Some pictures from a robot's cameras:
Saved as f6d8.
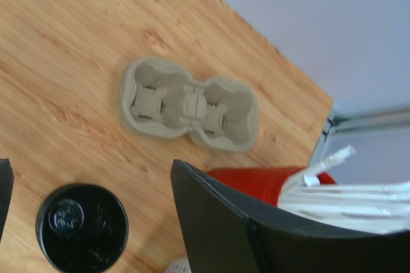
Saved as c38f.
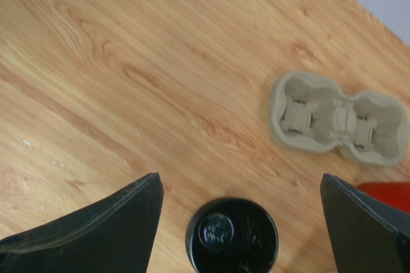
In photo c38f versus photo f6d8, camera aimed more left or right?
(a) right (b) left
b
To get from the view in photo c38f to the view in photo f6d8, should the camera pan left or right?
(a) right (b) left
a
